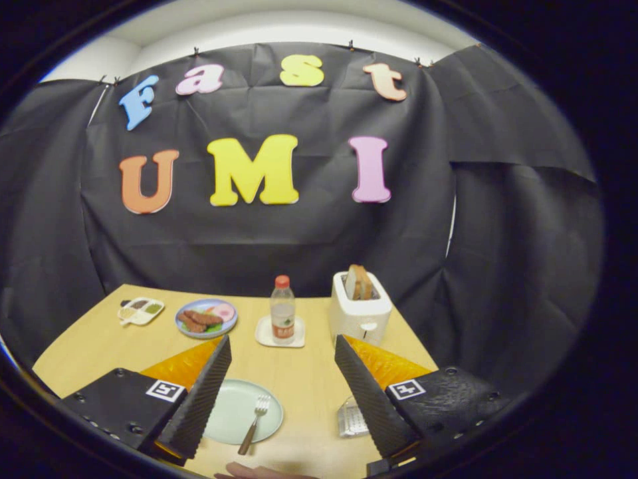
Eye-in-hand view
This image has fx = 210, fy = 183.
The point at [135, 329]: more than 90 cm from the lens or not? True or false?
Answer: false
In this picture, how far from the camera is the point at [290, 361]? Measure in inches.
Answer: around 16.9 in
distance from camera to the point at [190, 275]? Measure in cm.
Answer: around 75.7 cm
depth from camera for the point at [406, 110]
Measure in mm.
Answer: around 751 mm
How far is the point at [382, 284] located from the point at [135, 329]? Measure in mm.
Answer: around 957 mm
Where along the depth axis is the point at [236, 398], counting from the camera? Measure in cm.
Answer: around 28.3 cm
